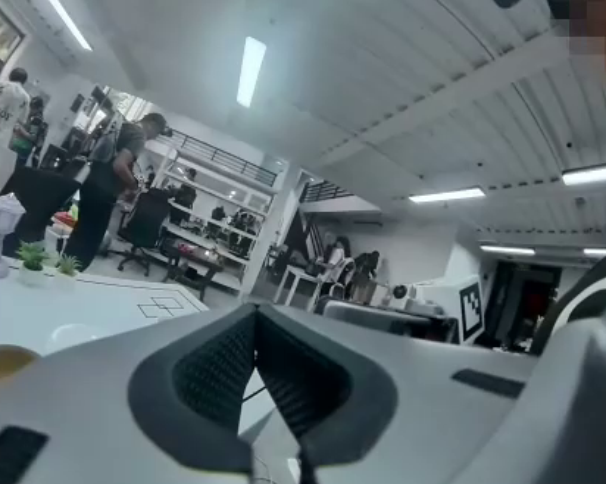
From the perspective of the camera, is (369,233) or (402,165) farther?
(369,233)

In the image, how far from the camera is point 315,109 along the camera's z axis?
2.595 metres

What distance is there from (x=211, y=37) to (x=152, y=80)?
1.898 metres

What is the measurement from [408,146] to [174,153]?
365.0 cm

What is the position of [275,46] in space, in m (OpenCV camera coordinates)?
(-0.178, -1.931, 1.689)

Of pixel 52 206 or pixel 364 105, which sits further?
pixel 364 105

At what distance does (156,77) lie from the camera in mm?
2470

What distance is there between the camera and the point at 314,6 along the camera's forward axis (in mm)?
1198

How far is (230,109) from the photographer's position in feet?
9.885

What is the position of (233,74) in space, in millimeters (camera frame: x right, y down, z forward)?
(-807, -2117, 2211)

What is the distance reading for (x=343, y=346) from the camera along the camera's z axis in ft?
0.262

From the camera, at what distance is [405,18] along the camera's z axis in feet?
3.736

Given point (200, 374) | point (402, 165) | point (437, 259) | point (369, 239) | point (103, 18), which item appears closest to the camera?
point (200, 374)

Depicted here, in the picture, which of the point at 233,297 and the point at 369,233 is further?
the point at 369,233

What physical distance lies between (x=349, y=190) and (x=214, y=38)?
146.27 inches

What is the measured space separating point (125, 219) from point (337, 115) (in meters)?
3.152

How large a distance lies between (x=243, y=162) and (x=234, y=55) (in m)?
2.289

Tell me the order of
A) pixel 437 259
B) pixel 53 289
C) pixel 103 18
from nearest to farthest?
1. pixel 53 289
2. pixel 103 18
3. pixel 437 259

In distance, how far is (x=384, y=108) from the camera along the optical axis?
2.245 meters

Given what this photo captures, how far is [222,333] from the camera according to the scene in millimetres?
83

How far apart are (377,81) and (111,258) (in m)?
3.730

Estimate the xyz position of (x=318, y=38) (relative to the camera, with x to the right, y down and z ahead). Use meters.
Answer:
(0.237, -1.789, 1.525)

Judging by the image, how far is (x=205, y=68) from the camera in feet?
7.110
